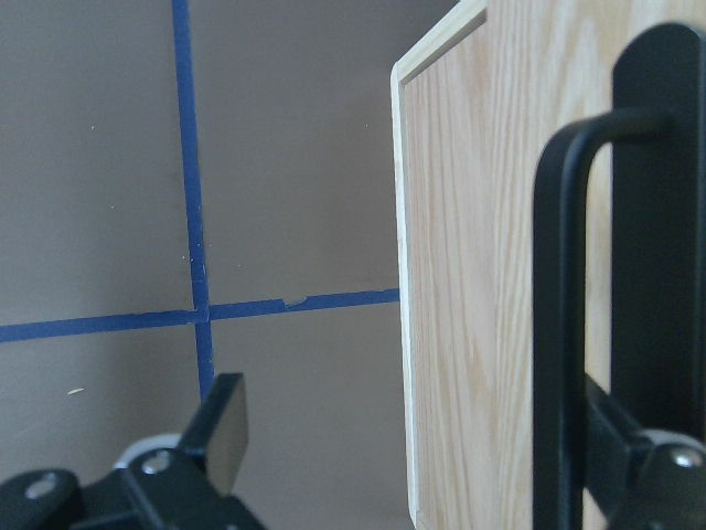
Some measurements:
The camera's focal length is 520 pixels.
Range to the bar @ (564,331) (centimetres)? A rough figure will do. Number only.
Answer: 12
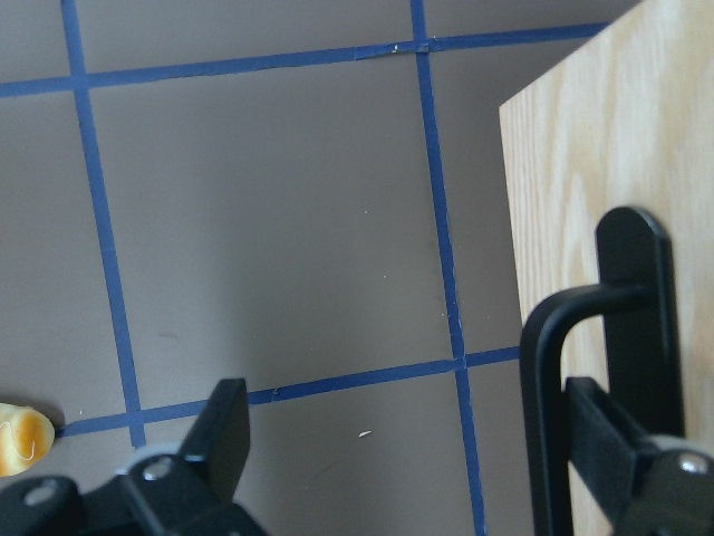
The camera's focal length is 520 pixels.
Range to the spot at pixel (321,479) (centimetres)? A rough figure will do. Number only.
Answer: 38
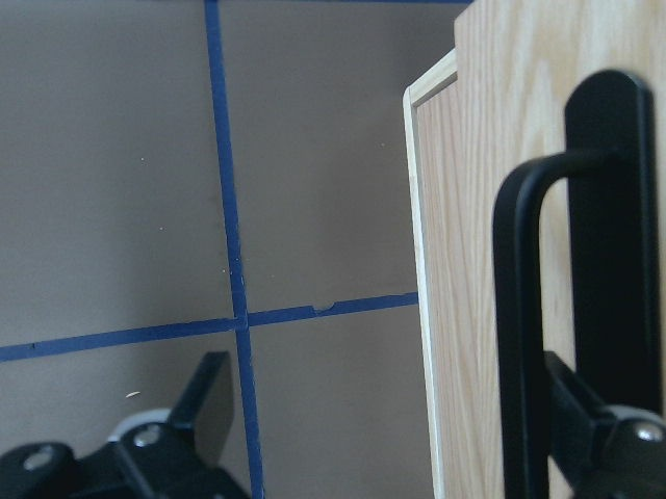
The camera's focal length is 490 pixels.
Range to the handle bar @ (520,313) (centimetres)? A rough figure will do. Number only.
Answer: 13
